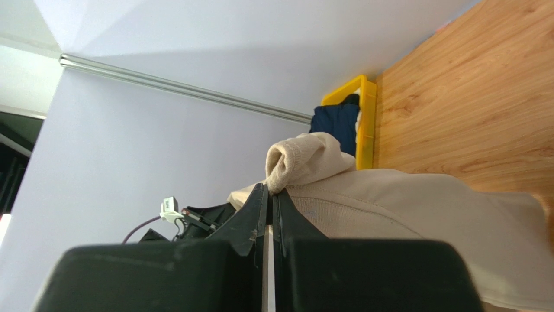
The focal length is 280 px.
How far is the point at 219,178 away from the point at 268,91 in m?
0.36

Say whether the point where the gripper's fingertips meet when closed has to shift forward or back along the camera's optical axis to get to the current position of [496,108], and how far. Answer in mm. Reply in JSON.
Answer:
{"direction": "forward", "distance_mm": 355}

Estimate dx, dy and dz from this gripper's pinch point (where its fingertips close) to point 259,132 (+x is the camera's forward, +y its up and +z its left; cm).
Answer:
(95.9, 10.6, 5.2)

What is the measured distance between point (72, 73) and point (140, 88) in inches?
8.18

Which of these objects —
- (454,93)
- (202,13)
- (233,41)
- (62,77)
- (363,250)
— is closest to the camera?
(363,250)

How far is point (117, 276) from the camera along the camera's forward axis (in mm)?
32

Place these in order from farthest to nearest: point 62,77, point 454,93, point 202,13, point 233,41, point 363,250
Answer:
point 62,77, point 233,41, point 202,13, point 454,93, point 363,250

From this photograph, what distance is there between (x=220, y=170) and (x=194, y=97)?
0.963 feet

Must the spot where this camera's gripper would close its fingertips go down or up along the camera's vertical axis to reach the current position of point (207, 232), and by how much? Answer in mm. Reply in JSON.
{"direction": "down", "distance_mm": 155}

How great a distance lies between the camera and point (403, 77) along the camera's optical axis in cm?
74.7

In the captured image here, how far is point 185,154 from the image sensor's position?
3.208 ft

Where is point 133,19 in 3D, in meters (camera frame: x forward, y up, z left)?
(0.728, 0.358, 0.368)

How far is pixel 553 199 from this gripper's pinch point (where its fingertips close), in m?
0.49

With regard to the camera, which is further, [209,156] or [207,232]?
[209,156]

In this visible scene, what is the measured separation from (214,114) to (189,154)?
18.4 centimetres

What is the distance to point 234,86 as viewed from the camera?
1014 mm

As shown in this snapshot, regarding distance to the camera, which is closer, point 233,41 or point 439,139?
point 439,139

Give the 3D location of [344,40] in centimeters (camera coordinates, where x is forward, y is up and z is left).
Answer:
(73.6, 30.3, -18.8)

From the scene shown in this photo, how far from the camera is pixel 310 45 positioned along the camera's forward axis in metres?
0.77

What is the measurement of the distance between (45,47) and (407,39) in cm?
126.4

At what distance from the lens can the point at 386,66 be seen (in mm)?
818

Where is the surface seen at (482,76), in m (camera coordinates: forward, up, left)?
(0.541, 0.155, -0.411)

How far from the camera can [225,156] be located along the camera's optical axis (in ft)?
3.39

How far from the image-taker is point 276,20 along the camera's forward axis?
690 millimetres

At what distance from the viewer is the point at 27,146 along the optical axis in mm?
2536

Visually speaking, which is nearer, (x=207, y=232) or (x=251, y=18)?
(x=207, y=232)

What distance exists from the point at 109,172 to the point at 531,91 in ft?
3.43
